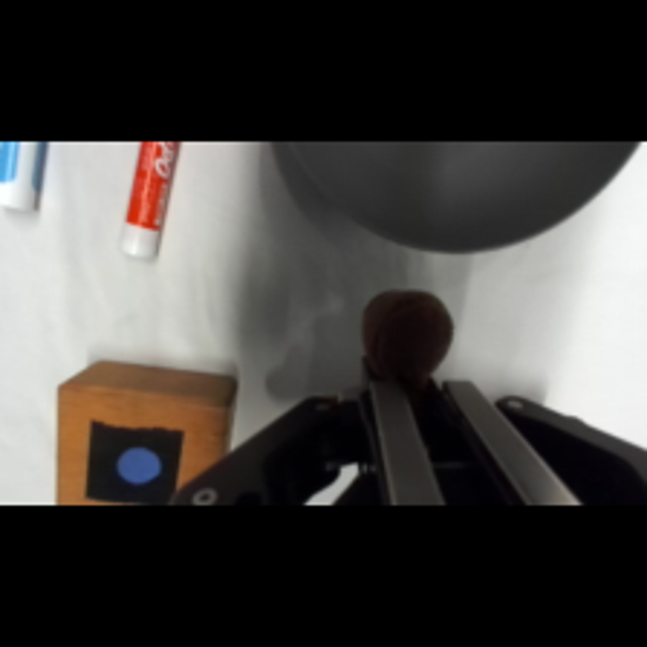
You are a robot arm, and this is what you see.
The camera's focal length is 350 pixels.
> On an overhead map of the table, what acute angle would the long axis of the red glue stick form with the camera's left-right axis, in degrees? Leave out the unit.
74
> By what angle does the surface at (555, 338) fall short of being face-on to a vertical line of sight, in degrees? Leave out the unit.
0
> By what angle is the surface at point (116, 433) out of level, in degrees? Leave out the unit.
1
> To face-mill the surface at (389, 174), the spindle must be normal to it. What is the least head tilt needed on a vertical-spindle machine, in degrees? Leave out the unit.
29
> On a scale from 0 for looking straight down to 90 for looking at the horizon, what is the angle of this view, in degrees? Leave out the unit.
14
